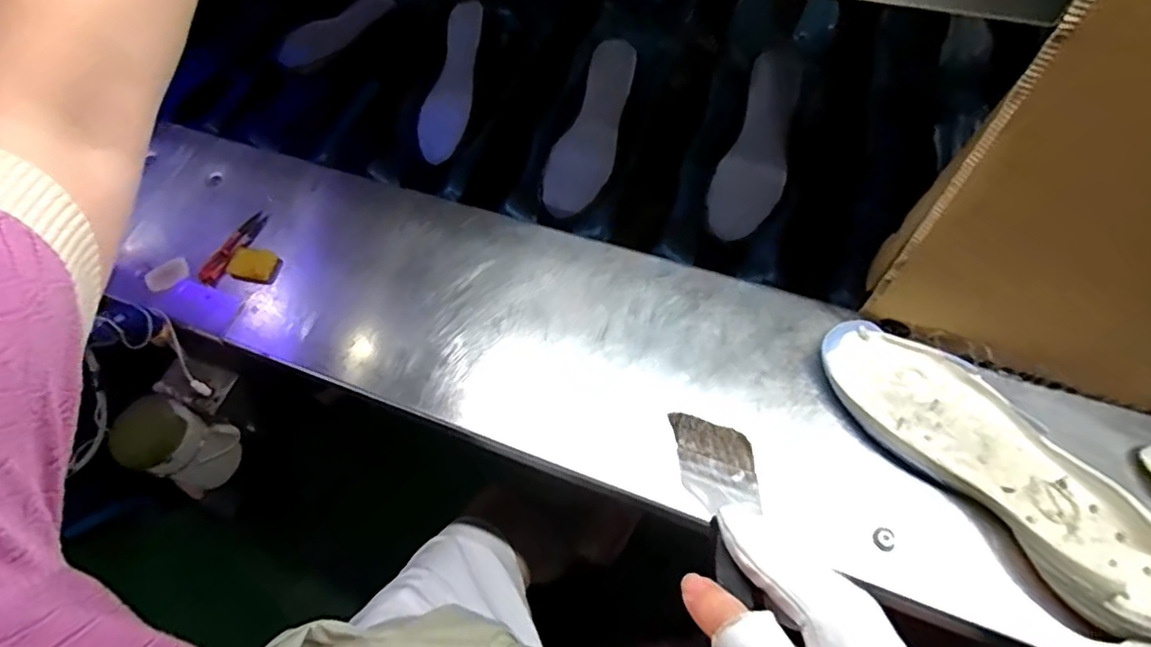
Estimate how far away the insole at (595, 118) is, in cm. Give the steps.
Edges: (630, 44), (556, 217)
Actual size: about 23.1 cm
Size in the image = sqrt((630 - 556)^2 + (217 - 44)^2) = 188 px
Focal length: about 620 px
Distance from the camera = focal length * actual size / size in the image = 620 * 23.1 / 188 = 76.2 cm
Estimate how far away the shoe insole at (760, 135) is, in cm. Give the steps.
Edges: (793, 48), (723, 241)
Actual size: about 24.0 cm
Size in the image = sqrt((793 - 723)^2 + (241 - 48)^2) = 205 px
Distance from the camera = focal length * actual size / size in the image = 620 * 24.0 / 205 = 72.6 cm
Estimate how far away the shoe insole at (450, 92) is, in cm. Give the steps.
Edges: (479, 1), (429, 163)
Actual size: about 22.8 cm
Size in the image = sqrt((479 - 429)^2 + (163 - 1)^2) = 170 px
Distance from the camera = focal length * actual size / size in the image = 620 * 22.8 / 170 = 83.2 cm
